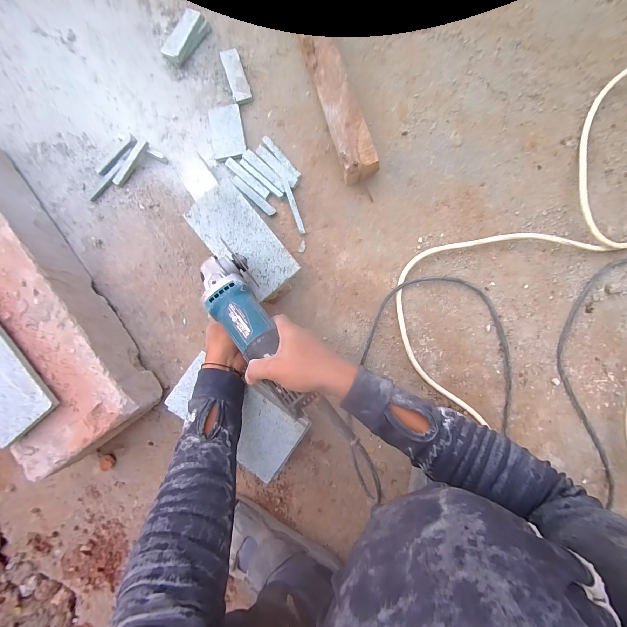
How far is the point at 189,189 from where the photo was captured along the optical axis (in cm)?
48.5

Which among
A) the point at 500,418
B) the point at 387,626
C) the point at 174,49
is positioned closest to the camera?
the point at 387,626

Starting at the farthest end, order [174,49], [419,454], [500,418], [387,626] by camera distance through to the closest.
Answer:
[174,49]
[500,418]
[419,454]
[387,626]

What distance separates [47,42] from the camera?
1.848ft

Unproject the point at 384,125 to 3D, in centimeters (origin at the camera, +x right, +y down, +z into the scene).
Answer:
(12.7, -33.8, 50.1)

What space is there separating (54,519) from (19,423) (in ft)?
0.931

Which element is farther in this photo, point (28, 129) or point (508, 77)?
point (28, 129)

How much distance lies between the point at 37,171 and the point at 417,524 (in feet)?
2.696

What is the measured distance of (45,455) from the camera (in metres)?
0.426

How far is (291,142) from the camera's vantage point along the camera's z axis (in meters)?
0.517

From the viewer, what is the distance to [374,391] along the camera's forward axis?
27.8 centimetres

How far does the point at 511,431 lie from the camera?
1.509 feet

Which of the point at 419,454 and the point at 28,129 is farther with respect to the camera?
the point at 28,129

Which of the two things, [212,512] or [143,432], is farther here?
[143,432]

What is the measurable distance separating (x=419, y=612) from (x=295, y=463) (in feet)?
1.418

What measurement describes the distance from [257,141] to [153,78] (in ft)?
0.821

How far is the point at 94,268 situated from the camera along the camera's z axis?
539 millimetres

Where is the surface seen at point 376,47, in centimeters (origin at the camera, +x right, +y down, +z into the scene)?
(11.5, -48.9, 51.3)

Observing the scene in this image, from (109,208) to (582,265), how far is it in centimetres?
85.0

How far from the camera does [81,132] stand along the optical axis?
0.553 m

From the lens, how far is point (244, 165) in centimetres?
50.2

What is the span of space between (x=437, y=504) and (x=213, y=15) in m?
0.825

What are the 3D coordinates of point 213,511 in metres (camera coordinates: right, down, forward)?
(-0.101, 0.201, 0.283)
